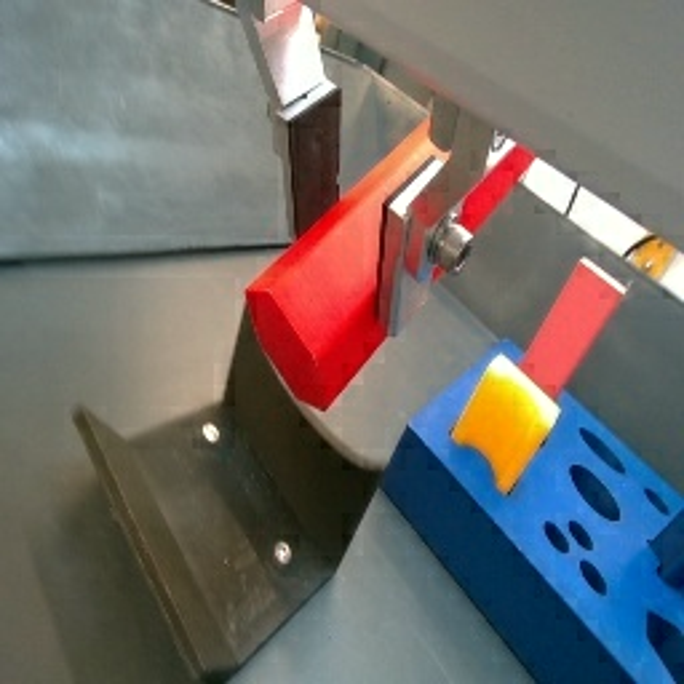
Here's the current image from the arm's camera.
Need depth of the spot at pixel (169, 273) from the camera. 14.9 inches.
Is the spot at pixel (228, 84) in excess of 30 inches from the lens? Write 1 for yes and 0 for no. 0
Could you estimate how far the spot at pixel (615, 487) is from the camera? 13.8 inches.
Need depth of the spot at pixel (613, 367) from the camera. Close to 20.1 inches.
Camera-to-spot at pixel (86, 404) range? It's roughly 10.3 inches from the lens.
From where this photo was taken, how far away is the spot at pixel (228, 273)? I'd estimate 16.5 inches.
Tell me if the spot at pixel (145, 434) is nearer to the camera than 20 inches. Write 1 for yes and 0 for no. 1
